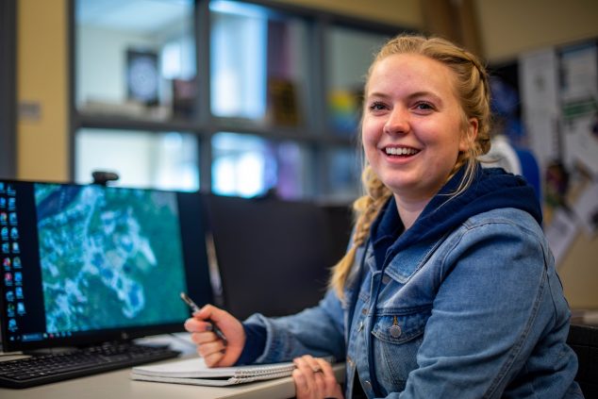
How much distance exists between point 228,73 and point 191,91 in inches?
70.3

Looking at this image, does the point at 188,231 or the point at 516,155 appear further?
the point at 516,155

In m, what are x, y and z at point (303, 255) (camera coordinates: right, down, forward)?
(0.01, 0.17, 2.04)

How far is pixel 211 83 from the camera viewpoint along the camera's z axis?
3492mm

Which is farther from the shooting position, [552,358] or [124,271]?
[124,271]

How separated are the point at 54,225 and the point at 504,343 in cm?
96

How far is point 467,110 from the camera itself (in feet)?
4.29

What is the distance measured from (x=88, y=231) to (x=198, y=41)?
7.22ft

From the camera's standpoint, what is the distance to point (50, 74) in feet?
9.54

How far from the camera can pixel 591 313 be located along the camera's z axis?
5.40 feet

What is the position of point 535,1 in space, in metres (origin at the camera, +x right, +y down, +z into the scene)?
(1.46, -1.22, 4.02)

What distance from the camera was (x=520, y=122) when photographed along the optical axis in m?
3.93

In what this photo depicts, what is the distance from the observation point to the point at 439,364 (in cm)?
104

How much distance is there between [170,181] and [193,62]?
2.12 metres

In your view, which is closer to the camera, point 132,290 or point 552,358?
point 552,358

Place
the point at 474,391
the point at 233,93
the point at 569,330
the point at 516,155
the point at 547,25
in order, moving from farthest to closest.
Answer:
the point at 233,93 > the point at 547,25 > the point at 516,155 > the point at 569,330 > the point at 474,391

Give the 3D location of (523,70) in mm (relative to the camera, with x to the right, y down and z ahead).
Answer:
(1366, -785, 3953)

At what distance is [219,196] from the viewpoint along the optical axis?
6.14ft

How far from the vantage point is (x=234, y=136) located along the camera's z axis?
3.64m

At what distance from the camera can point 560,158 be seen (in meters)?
3.73

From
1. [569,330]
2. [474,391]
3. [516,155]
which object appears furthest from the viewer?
[516,155]

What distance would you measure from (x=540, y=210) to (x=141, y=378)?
2.71 ft

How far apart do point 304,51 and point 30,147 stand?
188 centimetres
